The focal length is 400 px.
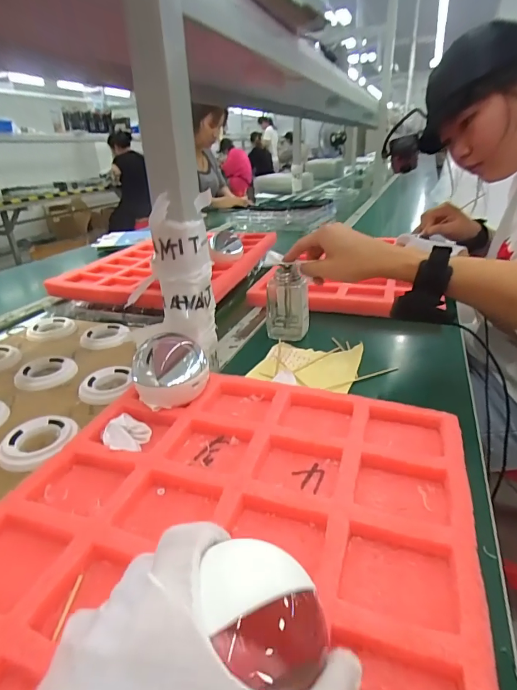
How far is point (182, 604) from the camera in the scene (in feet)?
0.52

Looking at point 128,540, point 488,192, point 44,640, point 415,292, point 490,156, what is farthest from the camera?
point 488,192

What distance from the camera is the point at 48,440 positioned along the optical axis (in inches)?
15.53

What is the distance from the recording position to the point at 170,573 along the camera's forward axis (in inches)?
6.63

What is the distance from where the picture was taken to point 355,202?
7.391 feet

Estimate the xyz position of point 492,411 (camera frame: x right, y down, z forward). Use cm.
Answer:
(43.1, 12.2, 73.8)

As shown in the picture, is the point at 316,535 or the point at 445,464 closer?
the point at 316,535

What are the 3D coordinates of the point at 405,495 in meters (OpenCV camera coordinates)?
(0.113, 0.116, 0.308)

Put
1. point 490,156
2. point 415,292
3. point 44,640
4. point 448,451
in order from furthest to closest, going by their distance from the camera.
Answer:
point 490,156 → point 415,292 → point 448,451 → point 44,640

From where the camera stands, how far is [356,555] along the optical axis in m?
0.27

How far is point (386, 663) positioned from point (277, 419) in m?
0.20

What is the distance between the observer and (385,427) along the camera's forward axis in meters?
0.38

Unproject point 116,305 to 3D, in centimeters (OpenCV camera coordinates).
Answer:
(-25.5, -7.1, 72.1)

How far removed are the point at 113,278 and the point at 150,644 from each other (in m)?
0.73

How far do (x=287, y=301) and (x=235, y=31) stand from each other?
447 millimetres

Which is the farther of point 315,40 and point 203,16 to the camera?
point 315,40

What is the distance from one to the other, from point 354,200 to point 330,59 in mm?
1356

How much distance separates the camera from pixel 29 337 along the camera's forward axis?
2.005 ft

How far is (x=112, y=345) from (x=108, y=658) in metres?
0.47

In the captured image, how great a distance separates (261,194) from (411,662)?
2.48 m

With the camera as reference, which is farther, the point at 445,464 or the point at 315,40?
the point at 315,40

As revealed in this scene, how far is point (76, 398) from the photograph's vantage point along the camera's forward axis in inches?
18.39

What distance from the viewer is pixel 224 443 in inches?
14.61
